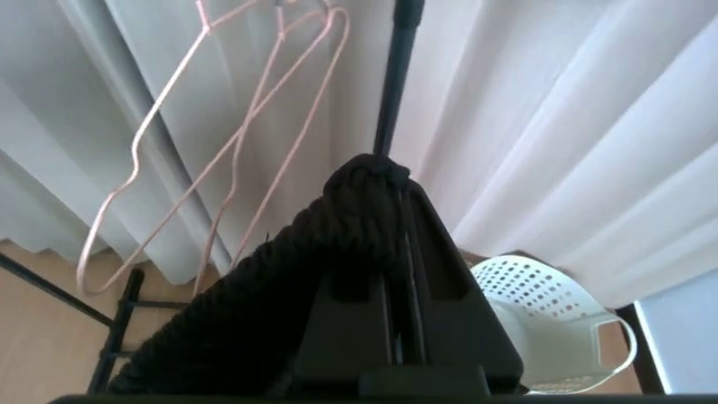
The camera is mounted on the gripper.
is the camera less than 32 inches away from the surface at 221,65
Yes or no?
Yes.
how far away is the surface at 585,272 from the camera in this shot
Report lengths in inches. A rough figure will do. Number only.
44
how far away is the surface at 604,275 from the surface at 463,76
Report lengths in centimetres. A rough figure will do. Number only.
90
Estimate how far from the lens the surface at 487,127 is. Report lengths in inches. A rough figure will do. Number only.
25
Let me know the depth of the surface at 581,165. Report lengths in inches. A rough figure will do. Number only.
27
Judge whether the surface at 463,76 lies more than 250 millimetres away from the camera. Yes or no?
Yes.
